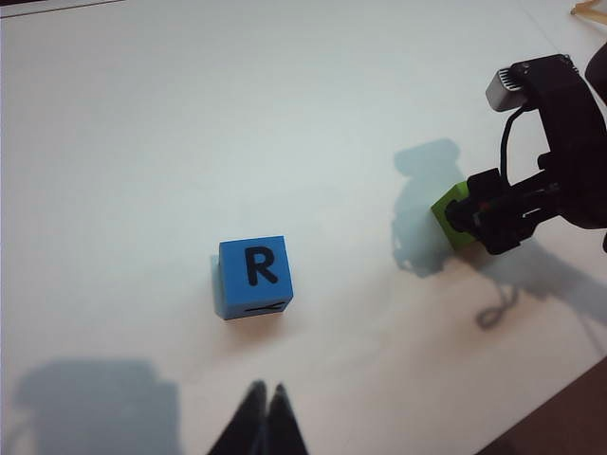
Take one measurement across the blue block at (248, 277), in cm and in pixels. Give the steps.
Real size ≈ 5.1 cm
Endpoints: (222, 281), (289, 272)
Size in the image = √((289 - 222)² + (281 - 272)²) = 68 px
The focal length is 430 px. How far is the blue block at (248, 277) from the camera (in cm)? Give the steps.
Distance = focal length × real size / size in the image = 430 × 5.1 / 68 = 32.2 cm
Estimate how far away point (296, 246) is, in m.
0.396
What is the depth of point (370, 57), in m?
0.515
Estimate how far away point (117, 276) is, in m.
0.351
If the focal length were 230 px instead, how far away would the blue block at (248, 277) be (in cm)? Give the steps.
Distance = focal length × real size / size in the image = 230 × 5.1 / 68 = 17.2 cm
